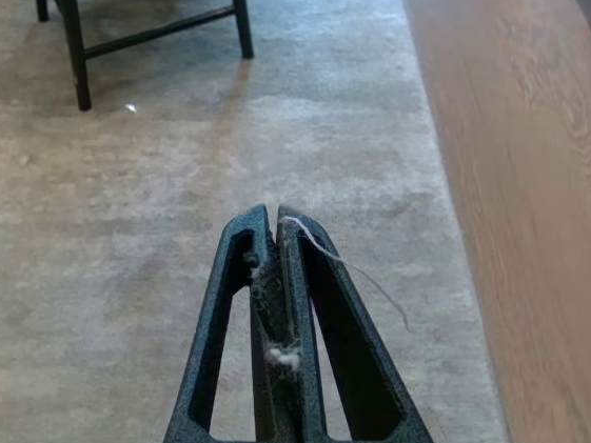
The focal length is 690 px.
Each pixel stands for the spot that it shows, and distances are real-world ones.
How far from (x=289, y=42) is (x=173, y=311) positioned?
0.80 metres

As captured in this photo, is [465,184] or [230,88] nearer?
[465,184]

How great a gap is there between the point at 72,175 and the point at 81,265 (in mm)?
236

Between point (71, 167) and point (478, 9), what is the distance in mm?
1084

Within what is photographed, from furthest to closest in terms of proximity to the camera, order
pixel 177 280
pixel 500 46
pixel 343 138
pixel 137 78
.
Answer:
pixel 500 46 > pixel 137 78 > pixel 343 138 > pixel 177 280

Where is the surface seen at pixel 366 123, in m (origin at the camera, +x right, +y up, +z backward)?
(0.143, 0.204, -1.482)

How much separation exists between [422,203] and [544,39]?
0.63m

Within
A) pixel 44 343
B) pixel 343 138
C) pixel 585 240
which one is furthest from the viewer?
pixel 343 138

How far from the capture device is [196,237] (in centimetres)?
125.7

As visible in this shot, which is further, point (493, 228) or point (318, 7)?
point (318, 7)

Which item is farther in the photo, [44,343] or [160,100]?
[160,100]

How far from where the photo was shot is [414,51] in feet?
5.43

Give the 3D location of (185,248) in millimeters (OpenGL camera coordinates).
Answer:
(-206, -53, -1237)

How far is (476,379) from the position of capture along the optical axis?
3.618 ft

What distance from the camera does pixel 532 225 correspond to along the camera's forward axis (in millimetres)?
1326

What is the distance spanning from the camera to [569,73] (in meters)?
1.63

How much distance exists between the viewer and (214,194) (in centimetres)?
133.0

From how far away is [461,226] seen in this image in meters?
1.31

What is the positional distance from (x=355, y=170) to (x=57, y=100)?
0.68 metres

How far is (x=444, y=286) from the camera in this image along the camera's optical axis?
3.996ft

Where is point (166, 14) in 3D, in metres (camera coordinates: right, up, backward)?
(-0.327, 0.517, -1.701)

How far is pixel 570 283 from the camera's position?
4.073 feet

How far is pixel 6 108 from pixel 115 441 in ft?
2.75
